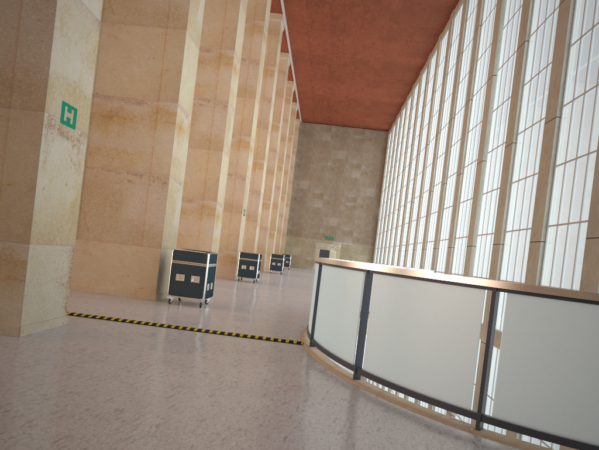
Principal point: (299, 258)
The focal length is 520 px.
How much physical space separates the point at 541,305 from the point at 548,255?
9.58m

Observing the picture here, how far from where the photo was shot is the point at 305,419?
572cm

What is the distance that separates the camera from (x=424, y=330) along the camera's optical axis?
6.69 meters

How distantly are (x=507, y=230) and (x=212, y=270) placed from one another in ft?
33.2

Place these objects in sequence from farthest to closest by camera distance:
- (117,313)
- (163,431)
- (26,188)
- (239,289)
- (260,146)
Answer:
(260,146) > (239,289) > (117,313) > (26,188) > (163,431)

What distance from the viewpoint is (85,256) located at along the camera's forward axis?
1475cm

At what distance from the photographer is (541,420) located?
5612mm

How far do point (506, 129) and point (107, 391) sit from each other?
57.6 feet

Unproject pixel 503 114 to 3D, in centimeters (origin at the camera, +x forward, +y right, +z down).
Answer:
(1966, 774, -548)

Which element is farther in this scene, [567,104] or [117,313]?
[567,104]

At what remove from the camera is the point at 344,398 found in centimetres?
676

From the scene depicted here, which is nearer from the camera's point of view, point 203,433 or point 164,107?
point 203,433

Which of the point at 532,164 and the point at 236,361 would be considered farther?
the point at 532,164

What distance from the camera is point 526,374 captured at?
18.8 feet

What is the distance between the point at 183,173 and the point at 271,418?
1168cm

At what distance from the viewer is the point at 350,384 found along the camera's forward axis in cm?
755

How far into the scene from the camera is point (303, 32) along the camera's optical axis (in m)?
36.7

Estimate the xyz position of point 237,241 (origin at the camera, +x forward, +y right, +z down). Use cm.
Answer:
(2783, -332, -96)

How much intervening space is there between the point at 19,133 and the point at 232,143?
66.4 ft

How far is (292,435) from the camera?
17.0 ft

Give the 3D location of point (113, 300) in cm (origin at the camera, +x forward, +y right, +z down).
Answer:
(1354, -486, 109)

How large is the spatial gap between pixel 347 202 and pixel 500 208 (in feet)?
143

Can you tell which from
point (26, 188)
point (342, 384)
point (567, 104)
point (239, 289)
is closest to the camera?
point (342, 384)
